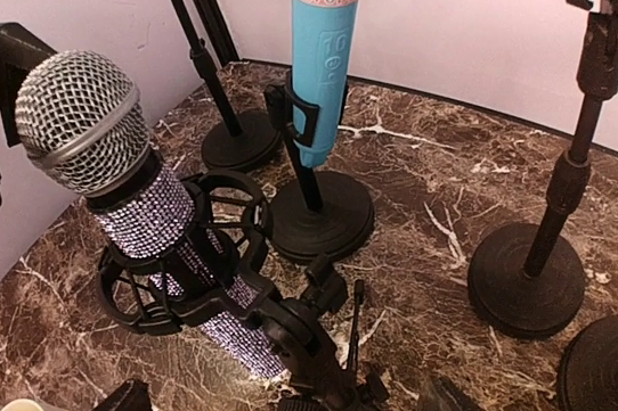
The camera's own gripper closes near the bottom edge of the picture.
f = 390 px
Input: If we only count the gripper's forward direction, how far is the tripod stand located at column 322, row 386 from the fingertips (centimeters)?
Output: 3.7cm.
Input: If we only count the gripper's forward direction, how far is the microphone located at column 81, row 124 from the fingertips (centimeters)?
Output: 5.7cm.
Input: Tell me how to nudge the arm so it's aiming right at the microphone located at column 81, row 124. [centimeters]
Output: Left 7.0cm, then up 6.0cm.
Input: Which direction, left or right, aligns the end effector with the tripod stand located at column 322, row 386?
Output: Right.
